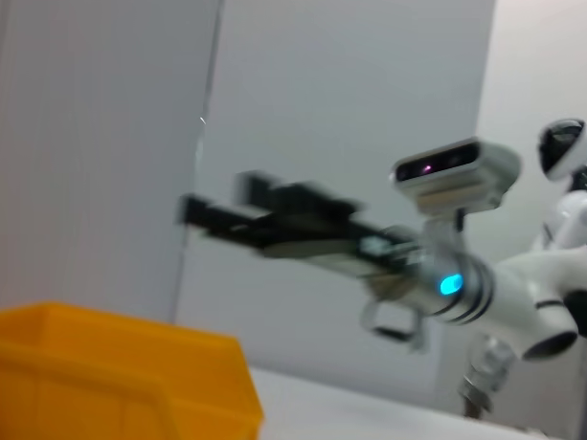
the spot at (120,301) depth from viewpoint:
0.753 m
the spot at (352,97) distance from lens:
0.842 m
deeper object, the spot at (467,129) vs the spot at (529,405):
The spot at (529,405)
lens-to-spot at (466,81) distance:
0.815 m
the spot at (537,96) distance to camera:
2.243 m
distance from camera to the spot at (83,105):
0.633 m
